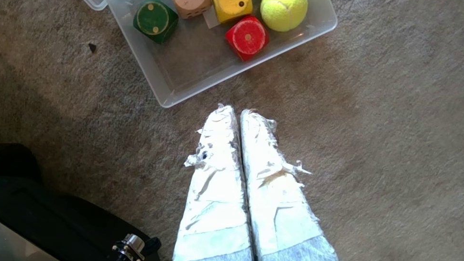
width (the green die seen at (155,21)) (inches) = 2.2
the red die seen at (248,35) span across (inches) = 2.1
